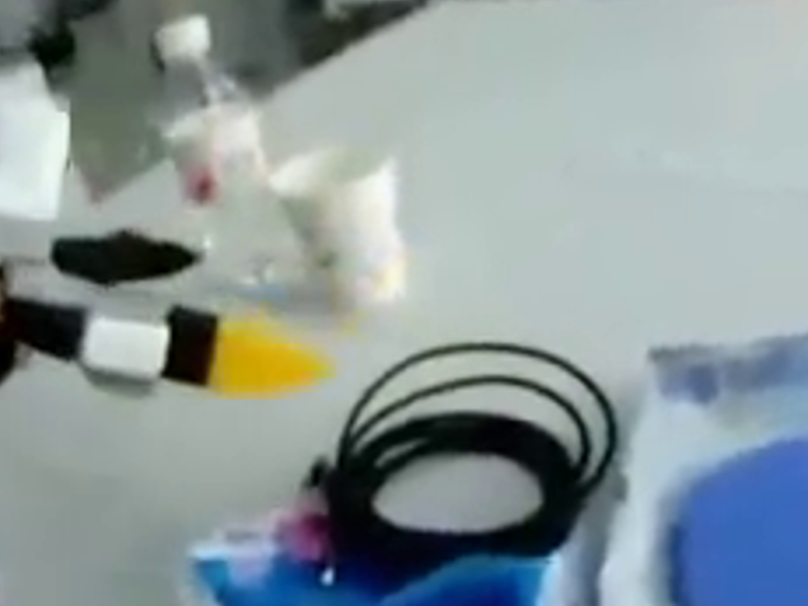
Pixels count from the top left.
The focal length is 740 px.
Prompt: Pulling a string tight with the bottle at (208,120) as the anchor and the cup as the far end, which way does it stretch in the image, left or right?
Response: right

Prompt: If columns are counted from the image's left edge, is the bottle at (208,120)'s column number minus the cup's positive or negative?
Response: negative

